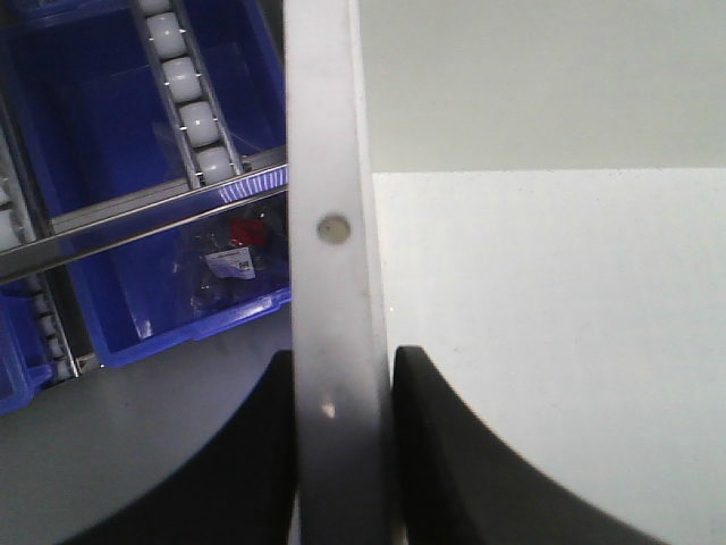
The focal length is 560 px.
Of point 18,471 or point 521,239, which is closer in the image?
point 521,239

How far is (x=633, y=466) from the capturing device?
1.001 ft

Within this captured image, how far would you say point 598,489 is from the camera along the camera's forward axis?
0.989 ft

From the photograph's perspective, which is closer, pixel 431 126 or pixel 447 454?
pixel 447 454

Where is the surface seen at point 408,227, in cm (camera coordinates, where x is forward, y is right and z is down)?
(34.1, 3.6, -1.1)

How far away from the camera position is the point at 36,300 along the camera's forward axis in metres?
0.877

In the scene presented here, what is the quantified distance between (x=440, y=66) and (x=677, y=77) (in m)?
0.116

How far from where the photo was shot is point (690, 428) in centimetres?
31.3

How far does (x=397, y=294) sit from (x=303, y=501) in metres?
0.238

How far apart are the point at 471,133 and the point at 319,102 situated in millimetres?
225

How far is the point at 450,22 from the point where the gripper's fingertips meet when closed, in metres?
0.178

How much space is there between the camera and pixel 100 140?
0.909 m

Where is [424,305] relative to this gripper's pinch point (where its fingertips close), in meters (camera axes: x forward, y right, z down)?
(0.203, 0.043, 0.004)

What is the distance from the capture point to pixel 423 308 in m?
0.323

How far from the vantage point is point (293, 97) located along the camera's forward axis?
0.108 metres

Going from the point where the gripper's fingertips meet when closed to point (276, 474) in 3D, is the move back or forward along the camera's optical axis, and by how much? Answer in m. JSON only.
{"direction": "back", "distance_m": 0.038}

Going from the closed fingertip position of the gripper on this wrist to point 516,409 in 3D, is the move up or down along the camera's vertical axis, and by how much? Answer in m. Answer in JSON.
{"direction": "down", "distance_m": 0.059}

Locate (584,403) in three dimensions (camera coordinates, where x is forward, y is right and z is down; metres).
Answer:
(0.314, 0.130, 0.087)

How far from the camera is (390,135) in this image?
0.313 metres

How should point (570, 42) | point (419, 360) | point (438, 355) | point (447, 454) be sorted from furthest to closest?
point (438, 355), point (570, 42), point (419, 360), point (447, 454)

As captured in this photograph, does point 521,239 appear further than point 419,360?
Yes

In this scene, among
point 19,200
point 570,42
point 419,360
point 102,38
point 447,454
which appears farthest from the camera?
point 102,38

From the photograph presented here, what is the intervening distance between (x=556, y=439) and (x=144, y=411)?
79.7 cm

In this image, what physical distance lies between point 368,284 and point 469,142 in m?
0.248

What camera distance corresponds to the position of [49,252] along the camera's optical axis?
1.461ft

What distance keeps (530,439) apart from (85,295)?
586mm

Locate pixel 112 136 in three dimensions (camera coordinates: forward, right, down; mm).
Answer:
(912, -381, -176)
